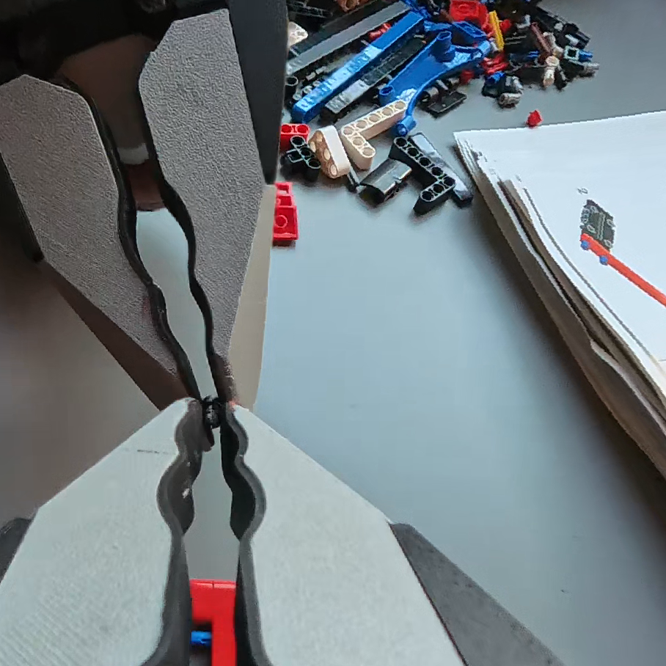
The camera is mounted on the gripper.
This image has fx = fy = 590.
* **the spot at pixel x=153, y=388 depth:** 0.149 m
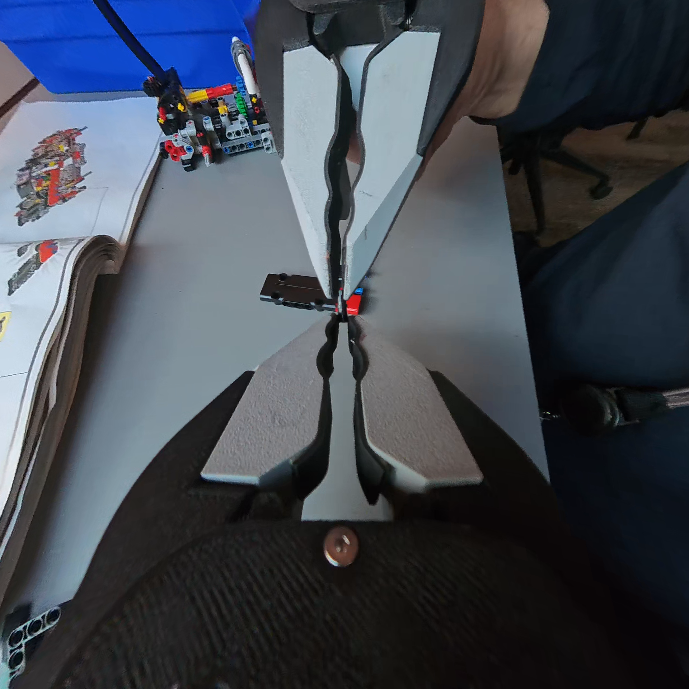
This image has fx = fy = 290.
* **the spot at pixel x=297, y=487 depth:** 0.071 m
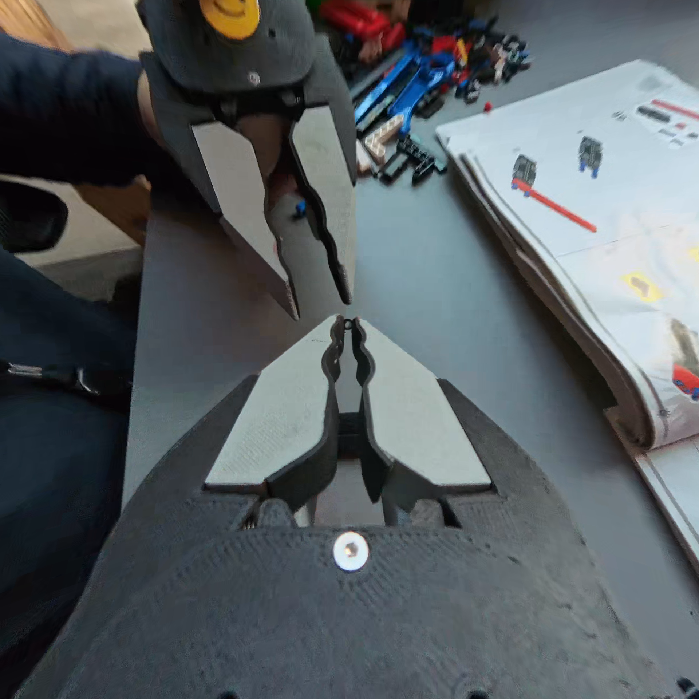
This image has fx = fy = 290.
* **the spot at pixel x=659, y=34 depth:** 0.264 m
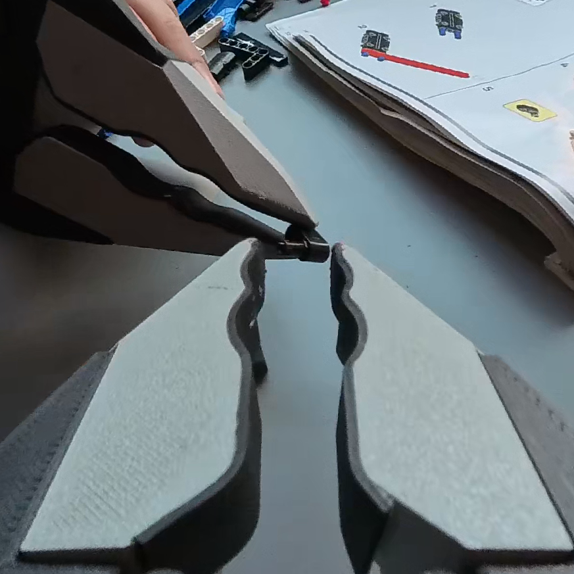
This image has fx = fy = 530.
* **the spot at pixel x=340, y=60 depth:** 0.303 m
